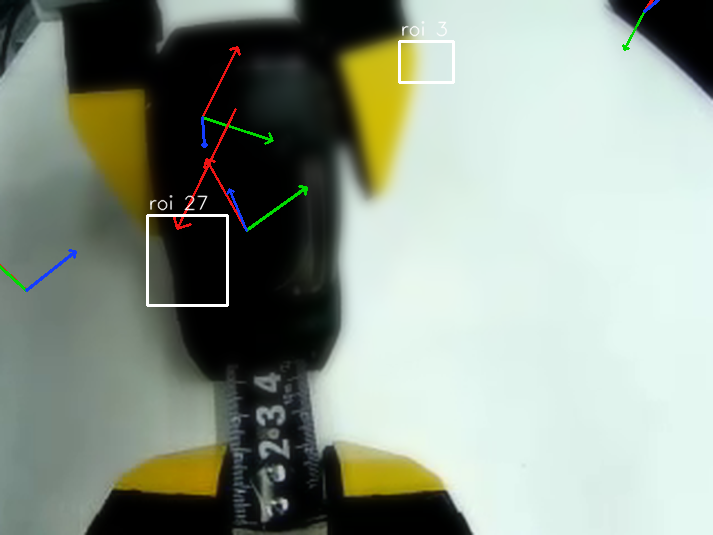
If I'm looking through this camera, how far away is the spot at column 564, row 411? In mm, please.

About 144 mm.

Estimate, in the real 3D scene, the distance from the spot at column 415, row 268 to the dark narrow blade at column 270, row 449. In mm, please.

About 85 mm.

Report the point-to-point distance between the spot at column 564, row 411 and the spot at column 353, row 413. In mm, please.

About 72 mm.

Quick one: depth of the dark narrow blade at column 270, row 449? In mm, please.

About 116 mm.

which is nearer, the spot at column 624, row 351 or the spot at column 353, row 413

The spot at column 353, row 413.

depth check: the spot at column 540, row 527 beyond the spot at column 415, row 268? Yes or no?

No.

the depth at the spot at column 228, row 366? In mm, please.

About 125 mm.

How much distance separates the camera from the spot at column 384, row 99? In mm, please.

About 119 mm.

